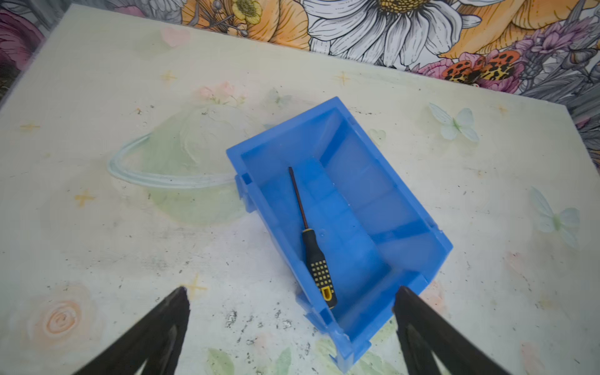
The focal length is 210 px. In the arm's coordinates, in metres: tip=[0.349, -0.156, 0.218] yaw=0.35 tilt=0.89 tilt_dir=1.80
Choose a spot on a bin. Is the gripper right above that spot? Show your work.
Bin: at (383, 194)
Spot straight below the gripper: (268, 289)
Error right in the image ≈ 0.132 m
Error up in the image ≈ 0.099 m
Image right, in the arm's axes = (cos(yaw), sin(yaw)) = (cos(0.35), sin(0.35)) = (0.939, 0.343)
Image up, in the arm's axes = (-sin(yaw), cos(yaw)) = (-0.343, 0.939)
Move = error right * image right + error up * image up = 0.132 * (0.939, 0.343) + 0.099 * (-0.343, 0.939) = (0.090, 0.138) m
New position = tip + move = (0.349, -0.156) + (0.090, 0.138) = (0.439, -0.018) m
Distance to move = sqrt(0.090^2 + 0.138^2) = 0.165 m
Lined up (within 0.02 m)? 0.165 >= 0.02, so no
